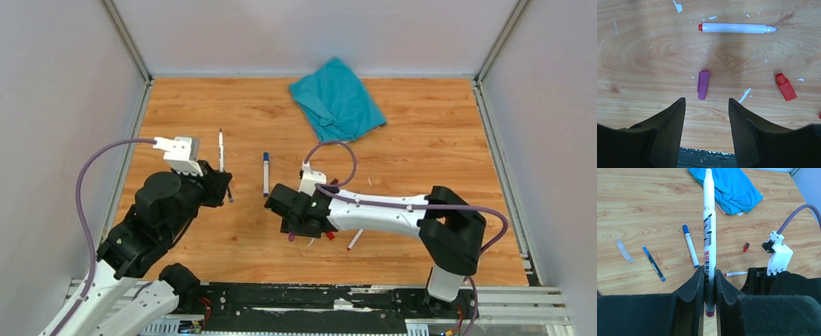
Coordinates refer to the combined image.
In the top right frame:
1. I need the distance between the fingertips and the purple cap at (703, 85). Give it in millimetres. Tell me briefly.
I'd put it at 36 mm.
